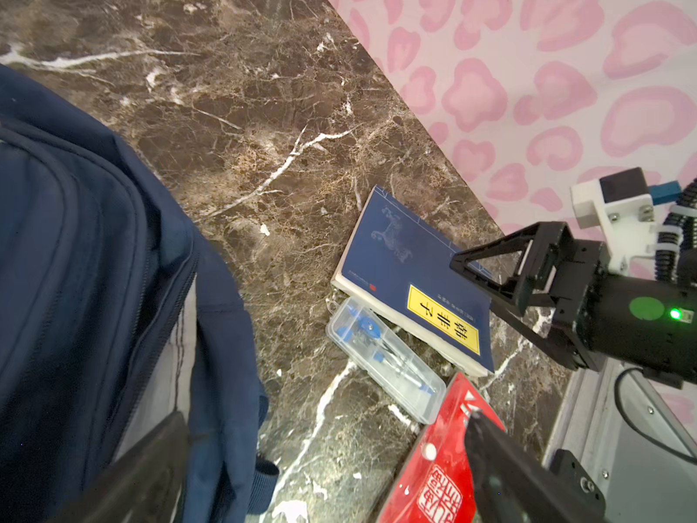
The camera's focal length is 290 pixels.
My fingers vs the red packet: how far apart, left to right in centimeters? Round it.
Right 9 centimetres
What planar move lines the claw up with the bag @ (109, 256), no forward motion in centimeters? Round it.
Left 12 centimetres, up 2 centimetres
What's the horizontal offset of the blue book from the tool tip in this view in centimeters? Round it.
Right 8 centimetres
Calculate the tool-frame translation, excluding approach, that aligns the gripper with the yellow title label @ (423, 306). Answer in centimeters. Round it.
Right 10 centimetres, down 9 centimetres
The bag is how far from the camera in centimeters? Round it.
17 centimetres
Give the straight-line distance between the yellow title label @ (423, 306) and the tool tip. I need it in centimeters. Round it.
23 centimetres
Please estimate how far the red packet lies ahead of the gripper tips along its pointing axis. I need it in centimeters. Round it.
8 centimetres
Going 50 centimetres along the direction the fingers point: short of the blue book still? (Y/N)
N
